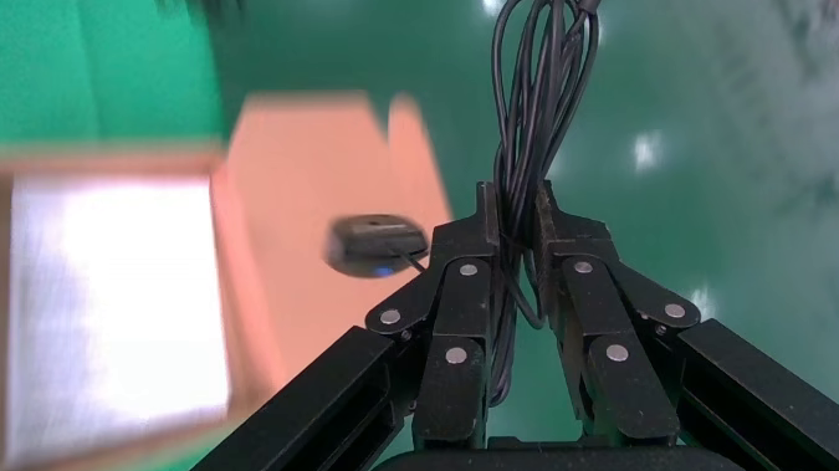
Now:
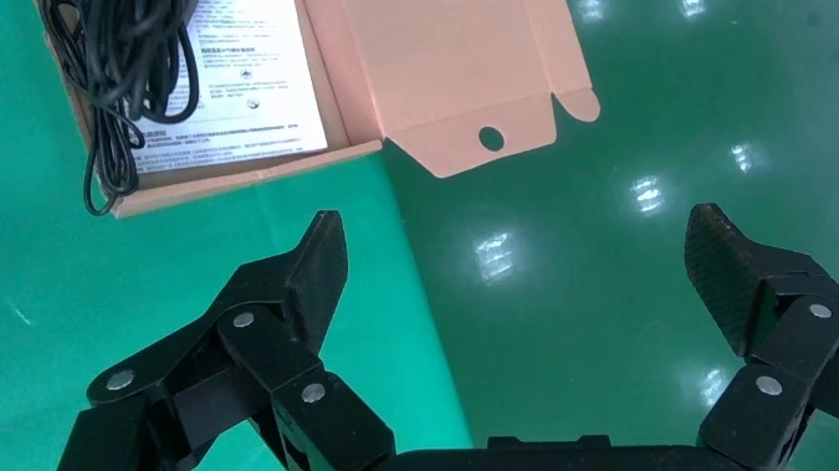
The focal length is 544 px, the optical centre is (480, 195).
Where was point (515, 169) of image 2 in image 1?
hidden
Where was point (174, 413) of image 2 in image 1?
on the gripper
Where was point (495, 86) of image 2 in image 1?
hidden
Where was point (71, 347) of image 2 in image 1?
out of view
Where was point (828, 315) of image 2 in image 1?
on the gripper
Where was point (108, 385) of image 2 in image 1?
on the gripper
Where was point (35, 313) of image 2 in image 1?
out of view
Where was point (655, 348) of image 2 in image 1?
out of view
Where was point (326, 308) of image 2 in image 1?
on the gripper
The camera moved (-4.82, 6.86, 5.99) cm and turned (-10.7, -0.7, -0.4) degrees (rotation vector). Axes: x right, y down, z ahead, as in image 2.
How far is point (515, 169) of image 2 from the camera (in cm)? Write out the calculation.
In image 1: hidden, so can't triangulate
Estimated depth ≈ 54.8 cm
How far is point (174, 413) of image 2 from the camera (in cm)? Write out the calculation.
In image 1: it moves with the camera, so can't triangulate
Estimated depth ≈ 8.9 cm
